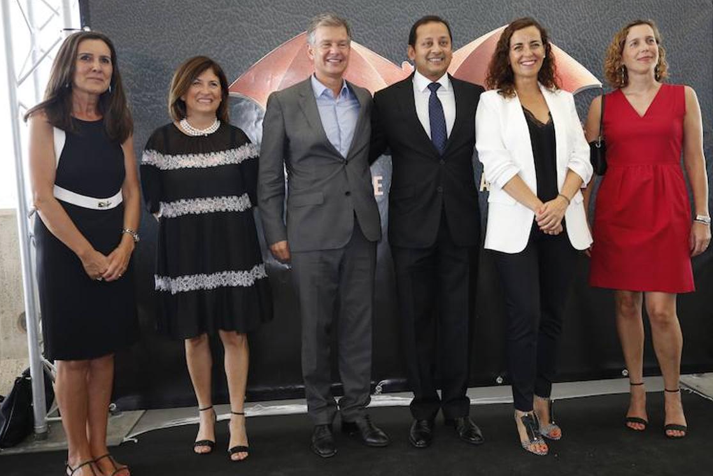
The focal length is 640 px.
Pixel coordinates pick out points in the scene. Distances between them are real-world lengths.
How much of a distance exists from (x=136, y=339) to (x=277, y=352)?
3.35ft

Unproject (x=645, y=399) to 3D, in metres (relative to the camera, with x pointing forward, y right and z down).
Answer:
(3.06, 1.40, 0.78)

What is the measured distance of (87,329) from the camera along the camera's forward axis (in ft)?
8.19

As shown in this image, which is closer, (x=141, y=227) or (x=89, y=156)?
(x=89, y=156)

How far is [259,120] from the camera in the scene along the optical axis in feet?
11.3

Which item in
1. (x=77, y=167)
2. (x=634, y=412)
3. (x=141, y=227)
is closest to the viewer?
(x=77, y=167)

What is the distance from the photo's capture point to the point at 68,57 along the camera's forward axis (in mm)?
2435

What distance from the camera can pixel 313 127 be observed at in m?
2.68

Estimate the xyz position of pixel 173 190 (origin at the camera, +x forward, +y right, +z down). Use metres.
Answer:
(2.67, -0.76, -0.20)

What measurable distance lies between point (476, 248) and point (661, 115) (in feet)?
3.32

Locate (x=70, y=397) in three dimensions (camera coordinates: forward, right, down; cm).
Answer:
(255, -111, 62)

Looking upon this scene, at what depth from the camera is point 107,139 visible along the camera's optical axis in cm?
255

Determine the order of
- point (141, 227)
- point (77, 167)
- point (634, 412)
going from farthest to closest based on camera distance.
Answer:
1. point (141, 227)
2. point (634, 412)
3. point (77, 167)

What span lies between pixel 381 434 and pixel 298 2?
2.21 m

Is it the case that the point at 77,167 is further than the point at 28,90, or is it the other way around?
the point at 28,90

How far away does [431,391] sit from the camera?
2.85m

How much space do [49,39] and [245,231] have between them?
2.00 m

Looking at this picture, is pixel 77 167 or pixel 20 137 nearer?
pixel 77 167

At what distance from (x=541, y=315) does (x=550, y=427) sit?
0.53 metres

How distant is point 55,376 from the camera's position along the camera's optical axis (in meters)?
2.58

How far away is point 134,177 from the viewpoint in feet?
8.71

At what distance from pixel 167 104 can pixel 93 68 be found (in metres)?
0.97

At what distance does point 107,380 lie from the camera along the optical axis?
2649 millimetres
